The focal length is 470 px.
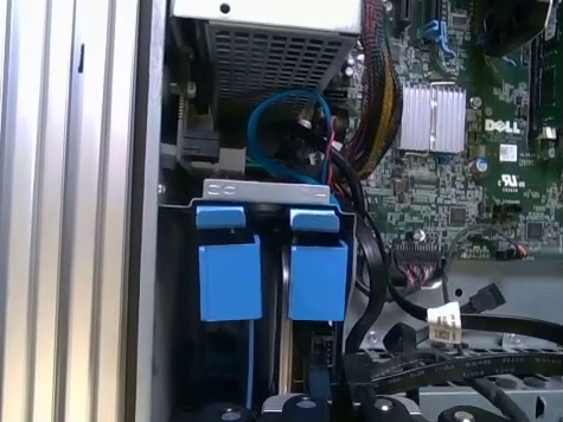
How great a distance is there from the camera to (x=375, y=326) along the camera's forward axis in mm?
314

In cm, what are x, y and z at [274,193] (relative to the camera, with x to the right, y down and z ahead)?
(-0.2, -0.6, 16.4)

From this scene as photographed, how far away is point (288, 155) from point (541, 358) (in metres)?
0.146

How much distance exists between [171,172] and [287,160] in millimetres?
87

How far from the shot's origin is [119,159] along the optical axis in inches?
12.24

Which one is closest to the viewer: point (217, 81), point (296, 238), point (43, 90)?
point (296, 238)

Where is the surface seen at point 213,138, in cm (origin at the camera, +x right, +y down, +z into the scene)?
(-2.5, -2.8, 18.0)

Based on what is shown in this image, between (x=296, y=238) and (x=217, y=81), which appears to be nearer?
(x=296, y=238)

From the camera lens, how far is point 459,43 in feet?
1.032

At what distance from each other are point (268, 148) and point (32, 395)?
222mm

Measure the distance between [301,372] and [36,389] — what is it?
0.218 m

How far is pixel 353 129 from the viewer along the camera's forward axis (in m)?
0.299

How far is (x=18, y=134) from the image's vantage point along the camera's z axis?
0.998 ft

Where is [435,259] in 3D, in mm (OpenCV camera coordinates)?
(103, 32, 308)

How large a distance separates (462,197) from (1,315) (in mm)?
310

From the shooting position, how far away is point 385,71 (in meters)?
0.229

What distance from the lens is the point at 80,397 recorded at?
302 millimetres

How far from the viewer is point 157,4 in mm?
147

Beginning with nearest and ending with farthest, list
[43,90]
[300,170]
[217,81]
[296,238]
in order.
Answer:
[296,238], [217,81], [300,170], [43,90]

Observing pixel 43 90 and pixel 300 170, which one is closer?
pixel 300 170

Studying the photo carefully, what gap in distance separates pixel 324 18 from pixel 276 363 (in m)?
0.123

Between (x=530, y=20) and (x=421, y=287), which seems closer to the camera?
(x=530, y=20)

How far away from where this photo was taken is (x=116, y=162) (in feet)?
1.020
